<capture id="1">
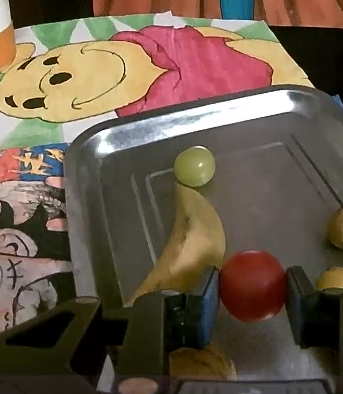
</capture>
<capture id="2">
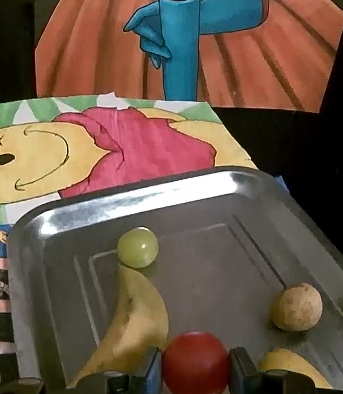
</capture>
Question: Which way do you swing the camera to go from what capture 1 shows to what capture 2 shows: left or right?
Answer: Right.

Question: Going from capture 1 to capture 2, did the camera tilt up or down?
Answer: Up.

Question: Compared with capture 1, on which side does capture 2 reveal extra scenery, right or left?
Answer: Right.

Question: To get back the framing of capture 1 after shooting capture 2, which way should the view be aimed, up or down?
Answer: Down.

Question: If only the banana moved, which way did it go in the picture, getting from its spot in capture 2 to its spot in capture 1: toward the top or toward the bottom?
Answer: Toward the top.

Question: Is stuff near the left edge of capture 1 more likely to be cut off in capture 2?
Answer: Yes.

